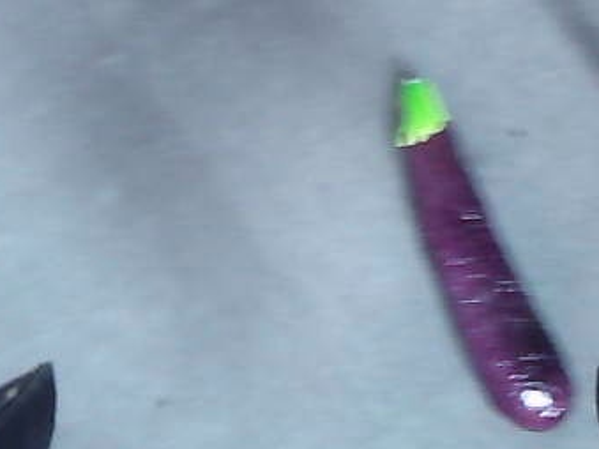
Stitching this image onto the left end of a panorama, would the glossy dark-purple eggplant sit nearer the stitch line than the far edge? Yes
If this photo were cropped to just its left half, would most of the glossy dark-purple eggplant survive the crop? No
